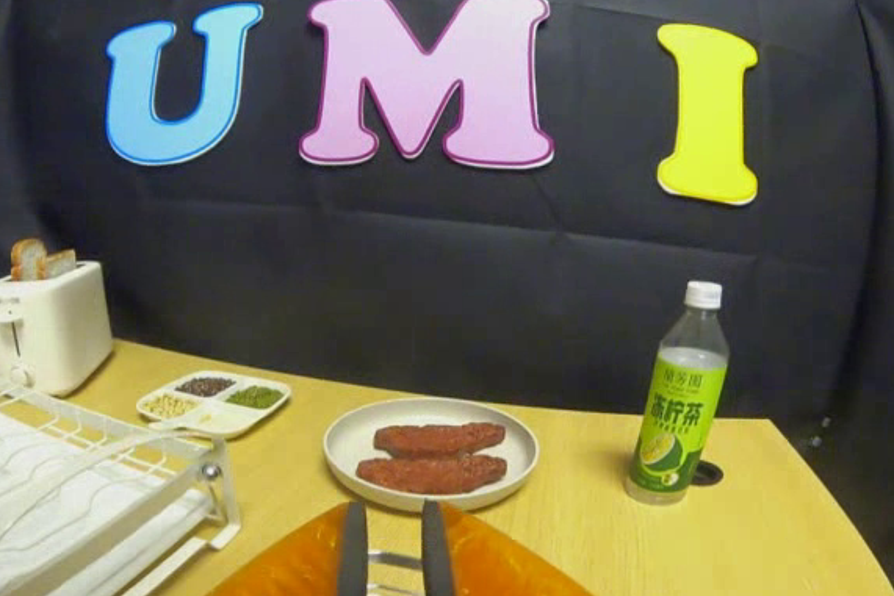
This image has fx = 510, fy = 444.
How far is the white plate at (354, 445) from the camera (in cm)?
46.7
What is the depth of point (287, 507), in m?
0.38
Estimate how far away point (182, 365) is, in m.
0.69
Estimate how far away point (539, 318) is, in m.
0.66
